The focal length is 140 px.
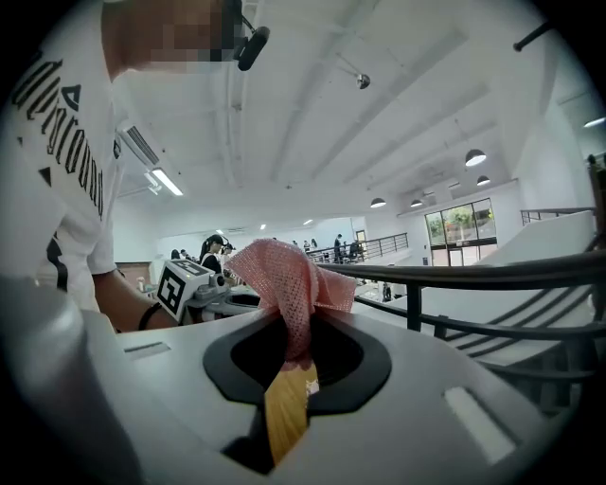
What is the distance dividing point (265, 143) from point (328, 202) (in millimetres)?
3138

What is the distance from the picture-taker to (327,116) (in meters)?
2.492

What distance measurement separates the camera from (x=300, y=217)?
17.005ft

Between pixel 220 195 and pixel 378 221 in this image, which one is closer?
pixel 220 195

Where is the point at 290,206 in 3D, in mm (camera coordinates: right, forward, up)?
(-484, 5008, 1079)

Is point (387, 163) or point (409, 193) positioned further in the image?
point (409, 193)

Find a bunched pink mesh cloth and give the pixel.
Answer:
(282, 278)

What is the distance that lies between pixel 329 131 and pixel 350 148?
94.9cm

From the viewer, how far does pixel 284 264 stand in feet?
0.314

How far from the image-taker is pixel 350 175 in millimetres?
4873

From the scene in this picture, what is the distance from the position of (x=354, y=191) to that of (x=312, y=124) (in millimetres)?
3538

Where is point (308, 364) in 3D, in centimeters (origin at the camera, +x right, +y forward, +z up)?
(0.4, 9.4, -10.3)

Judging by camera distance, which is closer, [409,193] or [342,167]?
[342,167]

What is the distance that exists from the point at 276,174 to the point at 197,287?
4654 mm

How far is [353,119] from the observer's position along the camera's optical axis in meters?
2.613

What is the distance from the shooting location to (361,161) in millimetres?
4194

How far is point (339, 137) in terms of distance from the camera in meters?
3.190

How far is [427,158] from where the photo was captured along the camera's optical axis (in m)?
3.625
